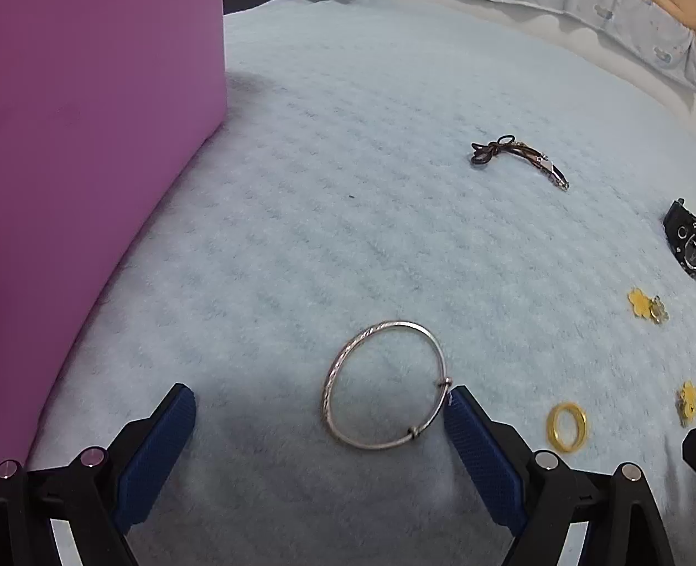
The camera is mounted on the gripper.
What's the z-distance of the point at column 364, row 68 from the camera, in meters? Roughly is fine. Around 0.31 meters.
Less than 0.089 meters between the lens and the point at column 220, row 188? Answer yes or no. No.
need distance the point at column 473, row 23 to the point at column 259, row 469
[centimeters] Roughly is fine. Around 100 centimeters.
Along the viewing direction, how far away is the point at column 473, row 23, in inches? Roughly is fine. Around 26 inches.
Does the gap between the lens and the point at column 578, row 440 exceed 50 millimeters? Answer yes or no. Yes.
